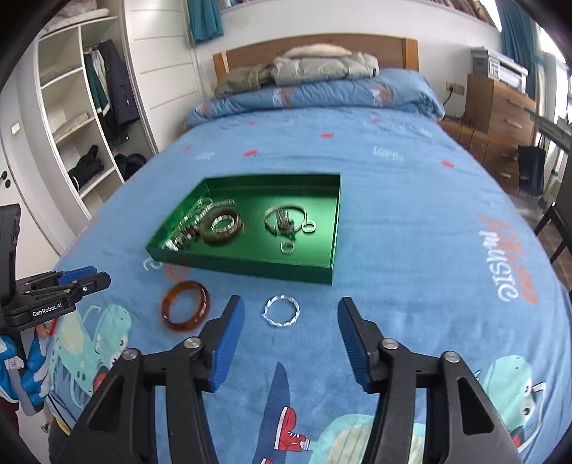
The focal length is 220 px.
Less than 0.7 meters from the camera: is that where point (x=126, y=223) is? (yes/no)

yes

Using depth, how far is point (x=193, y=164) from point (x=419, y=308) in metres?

about 0.696 meters

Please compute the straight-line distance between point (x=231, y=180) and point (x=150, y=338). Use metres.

about 0.341 meters

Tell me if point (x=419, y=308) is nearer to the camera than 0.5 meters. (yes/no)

yes

